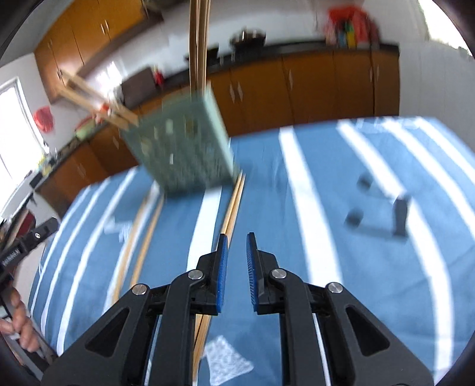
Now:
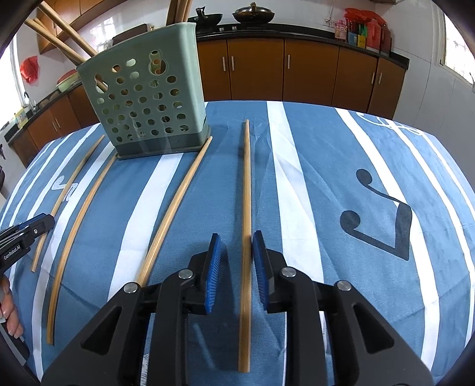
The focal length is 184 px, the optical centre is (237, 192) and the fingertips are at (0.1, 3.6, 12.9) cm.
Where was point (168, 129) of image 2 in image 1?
[206, 172]
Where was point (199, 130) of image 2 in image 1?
[231, 171]
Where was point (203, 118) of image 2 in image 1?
[232, 158]
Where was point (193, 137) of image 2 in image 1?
[227, 175]
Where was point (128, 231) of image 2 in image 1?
[191, 256]
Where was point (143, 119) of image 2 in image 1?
[185, 166]
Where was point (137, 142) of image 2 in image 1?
[182, 183]
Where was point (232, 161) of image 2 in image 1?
[260, 190]
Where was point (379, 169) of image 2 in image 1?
[378, 172]
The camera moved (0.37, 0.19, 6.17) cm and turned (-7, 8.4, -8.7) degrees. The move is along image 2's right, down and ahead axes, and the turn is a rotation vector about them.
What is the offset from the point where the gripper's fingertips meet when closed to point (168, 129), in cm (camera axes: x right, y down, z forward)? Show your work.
In image 1: (206, 172)
Lens distortion: too large to triangulate
Depth by eye ≈ 18.8 cm
Right of the camera ≈ -7.7 cm
Down from the camera ≈ -7.1 cm
From the fingertips = (right, down, depth) − fingertips = (-7.7, -7.1, 18.8) − (0.1, 3.6, 12.9) = (-7.8, -10.7, 5.9) cm
Would the fingertips close on that exact spot? no
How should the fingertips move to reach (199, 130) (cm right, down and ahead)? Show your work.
In image 1: (231, 171)
Lens distortion: too large to triangulate
Depth by eye ≈ 19.3 cm
Right of the camera ≈ -4.2 cm
Down from the camera ≈ -6.9 cm
From the fingertips = (right, down, depth) − fingertips = (-4.2, -6.9, 19.3) − (0.1, 3.6, 12.9) = (-4.3, -10.5, 6.4) cm
Would the fingertips close on that exact spot? no
